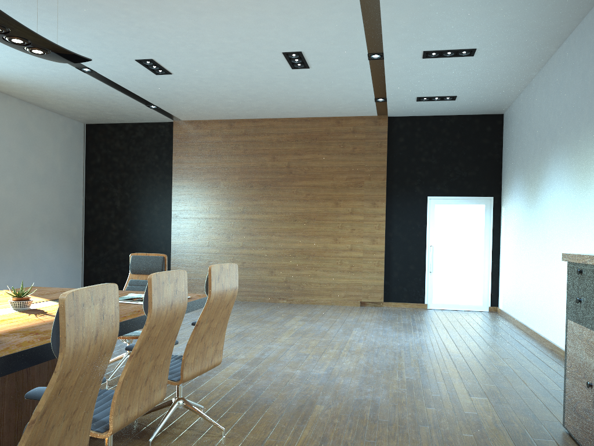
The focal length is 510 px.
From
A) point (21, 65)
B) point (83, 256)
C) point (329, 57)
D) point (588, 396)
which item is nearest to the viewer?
point (588, 396)

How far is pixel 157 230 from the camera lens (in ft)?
35.9

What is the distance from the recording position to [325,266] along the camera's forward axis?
401 inches

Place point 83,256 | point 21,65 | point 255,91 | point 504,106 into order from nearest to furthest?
point 21,65, point 255,91, point 504,106, point 83,256

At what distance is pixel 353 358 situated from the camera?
5.65m

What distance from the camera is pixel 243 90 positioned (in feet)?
27.8

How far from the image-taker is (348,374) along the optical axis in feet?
16.2

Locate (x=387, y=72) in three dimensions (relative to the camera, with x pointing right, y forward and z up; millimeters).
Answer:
(1296, 7382, 2504)

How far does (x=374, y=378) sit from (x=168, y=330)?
2.74 metres

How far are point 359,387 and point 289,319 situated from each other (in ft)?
12.4

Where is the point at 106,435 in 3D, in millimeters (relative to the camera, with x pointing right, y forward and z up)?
(-854, 2303, -846)

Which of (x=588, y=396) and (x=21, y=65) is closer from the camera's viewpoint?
(x=588, y=396)

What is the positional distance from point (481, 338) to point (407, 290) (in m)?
3.05

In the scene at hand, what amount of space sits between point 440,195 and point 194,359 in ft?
25.0

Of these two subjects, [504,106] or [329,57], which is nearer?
[329,57]

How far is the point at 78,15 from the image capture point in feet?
18.7

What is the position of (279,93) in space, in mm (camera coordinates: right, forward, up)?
(-286, 8593, 2555)

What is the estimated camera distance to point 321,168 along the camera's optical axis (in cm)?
1018

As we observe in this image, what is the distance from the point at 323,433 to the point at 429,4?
430 cm

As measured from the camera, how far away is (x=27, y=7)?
5525 mm

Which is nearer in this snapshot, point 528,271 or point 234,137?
point 528,271

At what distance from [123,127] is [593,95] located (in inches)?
355

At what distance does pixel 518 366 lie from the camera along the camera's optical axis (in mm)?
5437
